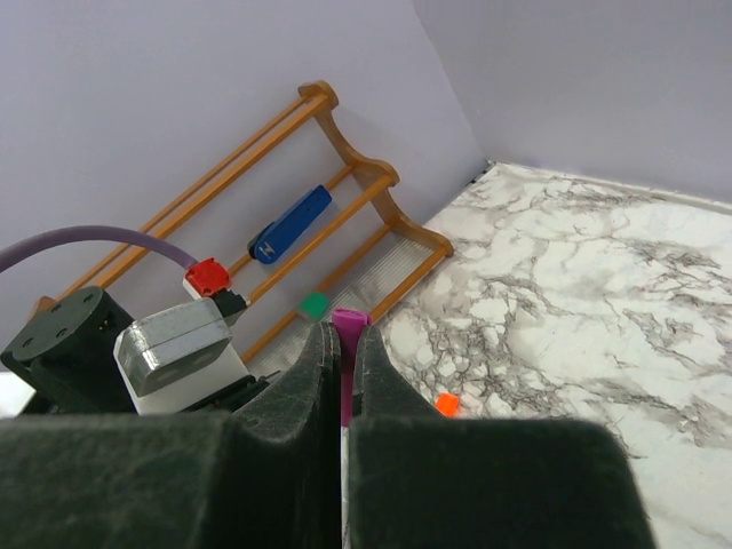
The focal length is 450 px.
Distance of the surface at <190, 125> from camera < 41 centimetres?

No.

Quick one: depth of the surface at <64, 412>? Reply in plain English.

25.9 centimetres, roughly.

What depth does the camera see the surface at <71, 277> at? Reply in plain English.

Maybe 65.6 centimetres.

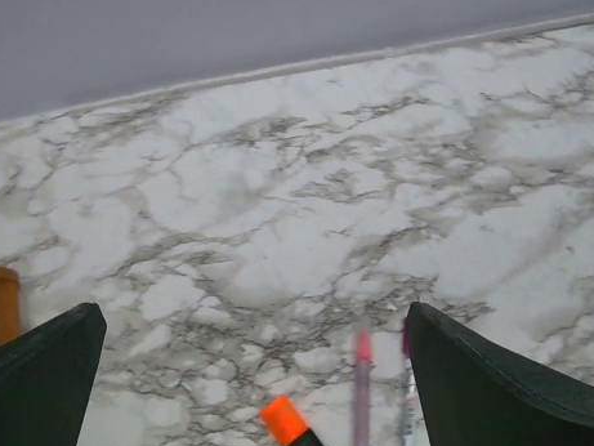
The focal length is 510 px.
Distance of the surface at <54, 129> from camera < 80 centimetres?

Yes.

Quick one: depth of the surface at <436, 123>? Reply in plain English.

56.9 centimetres, roughly.

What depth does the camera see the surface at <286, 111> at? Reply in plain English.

Maybe 57.6 centimetres.

